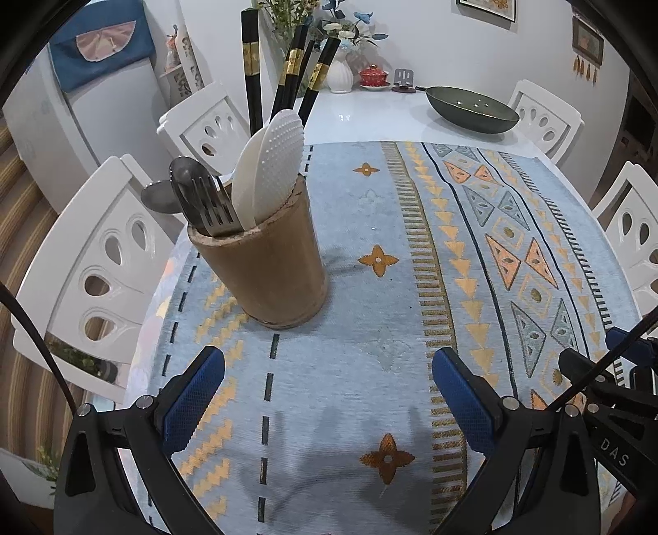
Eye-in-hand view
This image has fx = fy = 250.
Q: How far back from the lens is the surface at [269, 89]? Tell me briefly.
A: It's about 0.667 metres away.
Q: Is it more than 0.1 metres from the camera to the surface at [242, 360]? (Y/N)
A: Y.
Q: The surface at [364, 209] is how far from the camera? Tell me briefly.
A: I'd say 0.327 metres.
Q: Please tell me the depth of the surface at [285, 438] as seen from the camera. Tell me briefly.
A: Looks like 0.178 metres.
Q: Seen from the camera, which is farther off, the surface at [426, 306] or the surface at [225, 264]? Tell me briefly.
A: The surface at [426, 306] is deeper.
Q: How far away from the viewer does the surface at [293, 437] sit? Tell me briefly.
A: Roughly 0.179 metres from the viewpoint.
